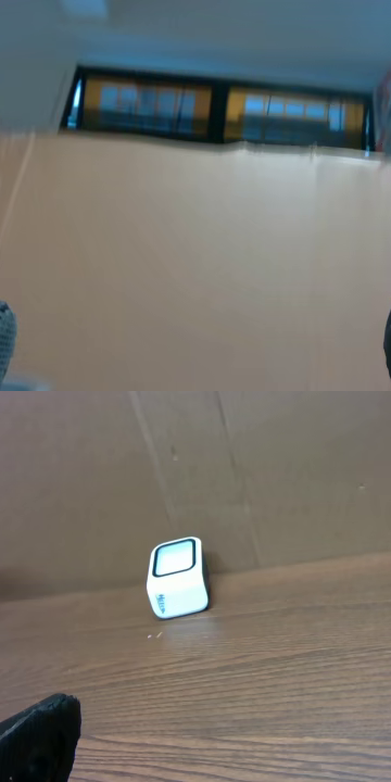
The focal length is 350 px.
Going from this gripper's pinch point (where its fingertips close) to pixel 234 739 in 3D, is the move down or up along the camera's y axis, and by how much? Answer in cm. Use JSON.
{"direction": "down", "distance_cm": 10.4}

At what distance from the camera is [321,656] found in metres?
0.373

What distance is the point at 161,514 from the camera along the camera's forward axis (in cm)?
66.7

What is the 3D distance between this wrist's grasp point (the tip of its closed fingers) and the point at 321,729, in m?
0.236

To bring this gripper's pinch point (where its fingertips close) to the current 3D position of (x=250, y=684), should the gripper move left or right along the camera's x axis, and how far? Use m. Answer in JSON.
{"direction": "right", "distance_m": 0.045}

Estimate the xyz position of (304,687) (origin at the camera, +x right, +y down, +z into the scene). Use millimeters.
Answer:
(109, 102, 340)

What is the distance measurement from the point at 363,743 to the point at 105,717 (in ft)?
0.882

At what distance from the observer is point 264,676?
375mm

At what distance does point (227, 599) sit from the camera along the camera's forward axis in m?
0.565

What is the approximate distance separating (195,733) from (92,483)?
0.520 metres

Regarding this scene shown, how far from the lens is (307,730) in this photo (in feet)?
0.969

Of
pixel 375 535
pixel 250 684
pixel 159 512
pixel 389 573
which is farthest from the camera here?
pixel 159 512

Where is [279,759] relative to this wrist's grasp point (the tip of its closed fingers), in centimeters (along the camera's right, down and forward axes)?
(5.5, 10.7, 18.6)

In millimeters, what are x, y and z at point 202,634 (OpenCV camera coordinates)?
(12, 67, 493)

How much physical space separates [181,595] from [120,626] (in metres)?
0.125

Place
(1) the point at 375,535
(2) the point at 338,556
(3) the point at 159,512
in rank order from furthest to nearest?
1. (3) the point at 159,512
2. (2) the point at 338,556
3. (1) the point at 375,535

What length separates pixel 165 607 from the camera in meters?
0.555

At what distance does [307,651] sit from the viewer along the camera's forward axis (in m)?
0.388

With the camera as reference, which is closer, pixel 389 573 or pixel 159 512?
pixel 389 573

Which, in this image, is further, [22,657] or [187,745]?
[22,657]

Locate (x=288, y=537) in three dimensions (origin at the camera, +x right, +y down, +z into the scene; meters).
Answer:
(0.163, -0.086, 0.598)

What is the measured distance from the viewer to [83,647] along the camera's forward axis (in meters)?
0.567

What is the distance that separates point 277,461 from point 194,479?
0.485 ft

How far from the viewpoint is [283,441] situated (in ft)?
1.737

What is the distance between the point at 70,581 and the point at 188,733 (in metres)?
0.580

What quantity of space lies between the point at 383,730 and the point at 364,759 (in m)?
0.032

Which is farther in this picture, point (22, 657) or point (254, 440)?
point (22, 657)
